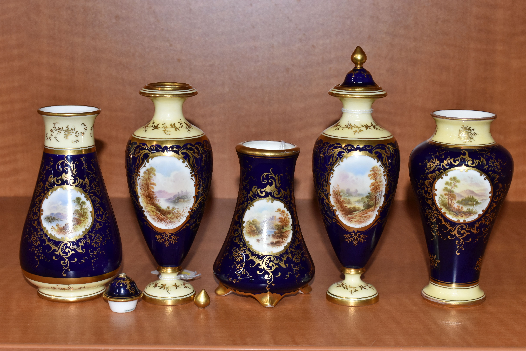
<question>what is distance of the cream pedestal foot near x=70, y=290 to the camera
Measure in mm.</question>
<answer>731 mm.</answer>
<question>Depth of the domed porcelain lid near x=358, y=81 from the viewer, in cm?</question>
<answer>72.9 cm.</answer>
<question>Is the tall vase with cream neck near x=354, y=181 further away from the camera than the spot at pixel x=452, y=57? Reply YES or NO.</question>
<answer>NO.</answer>
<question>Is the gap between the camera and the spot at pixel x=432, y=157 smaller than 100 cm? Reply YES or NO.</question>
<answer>YES.</answer>
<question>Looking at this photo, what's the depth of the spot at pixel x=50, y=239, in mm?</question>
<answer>723 mm.</answer>
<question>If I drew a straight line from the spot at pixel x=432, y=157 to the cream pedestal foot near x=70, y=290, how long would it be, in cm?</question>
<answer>30.6 cm.</answer>
